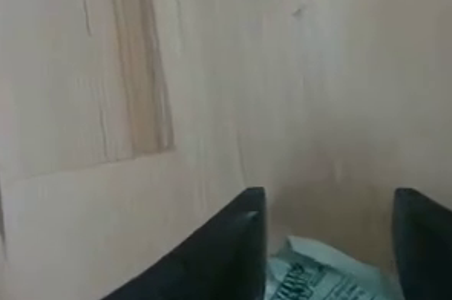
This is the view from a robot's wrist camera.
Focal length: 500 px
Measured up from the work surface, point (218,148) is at 0.000 meters.
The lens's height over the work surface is 0.113 meters.
